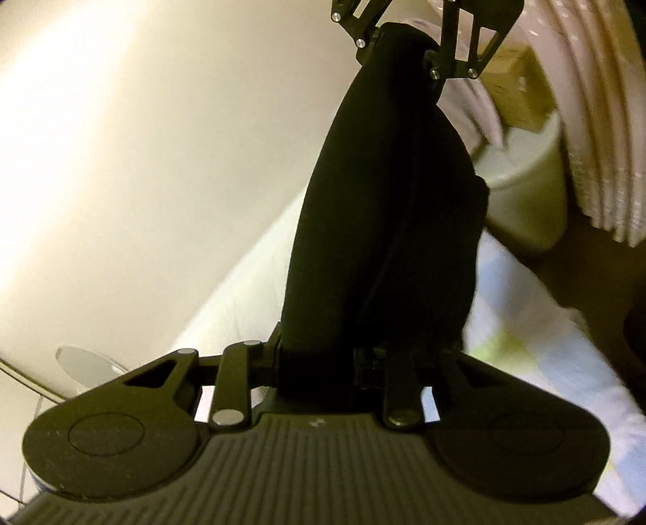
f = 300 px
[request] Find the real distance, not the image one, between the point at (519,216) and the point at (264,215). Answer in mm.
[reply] Best guess: 924 millimetres.
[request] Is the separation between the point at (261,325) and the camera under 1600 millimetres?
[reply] Yes.
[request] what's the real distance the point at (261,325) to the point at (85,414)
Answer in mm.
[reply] About 986 millimetres apart.
